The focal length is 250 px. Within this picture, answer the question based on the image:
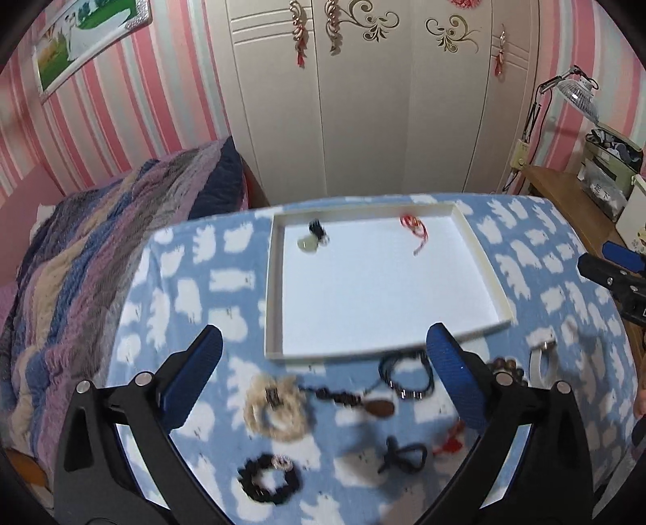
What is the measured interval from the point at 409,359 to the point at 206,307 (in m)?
0.290

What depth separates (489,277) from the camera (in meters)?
0.324

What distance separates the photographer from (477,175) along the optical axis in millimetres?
1192

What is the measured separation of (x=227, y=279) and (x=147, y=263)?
19.4 cm

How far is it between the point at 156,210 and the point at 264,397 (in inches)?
38.45

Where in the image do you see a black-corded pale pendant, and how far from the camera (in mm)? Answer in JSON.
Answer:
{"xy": [311, 238], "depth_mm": 400}

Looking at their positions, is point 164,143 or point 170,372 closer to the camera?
point 170,372

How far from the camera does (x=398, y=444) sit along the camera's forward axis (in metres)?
0.214

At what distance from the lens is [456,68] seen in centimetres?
75.1

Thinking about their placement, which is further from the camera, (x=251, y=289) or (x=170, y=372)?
(x=251, y=289)

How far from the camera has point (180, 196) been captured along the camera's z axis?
90.7cm

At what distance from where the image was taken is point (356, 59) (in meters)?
0.749

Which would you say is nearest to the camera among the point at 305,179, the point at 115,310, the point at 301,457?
the point at 301,457

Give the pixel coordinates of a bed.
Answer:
(100,250)

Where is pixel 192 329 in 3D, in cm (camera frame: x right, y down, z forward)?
(-18.8, 10.3, 31.3)

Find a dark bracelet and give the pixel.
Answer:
(406, 373)

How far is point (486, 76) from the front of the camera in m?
0.746

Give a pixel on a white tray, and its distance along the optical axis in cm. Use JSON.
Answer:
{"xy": [491, 278], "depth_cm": 31.9}

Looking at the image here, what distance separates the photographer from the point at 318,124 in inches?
38.29

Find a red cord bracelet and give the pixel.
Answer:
(416, 227)

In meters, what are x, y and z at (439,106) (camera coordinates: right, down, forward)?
(0.539, -0.702, 0.907)

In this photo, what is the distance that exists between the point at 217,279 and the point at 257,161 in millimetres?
871

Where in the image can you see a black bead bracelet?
(268, 479)
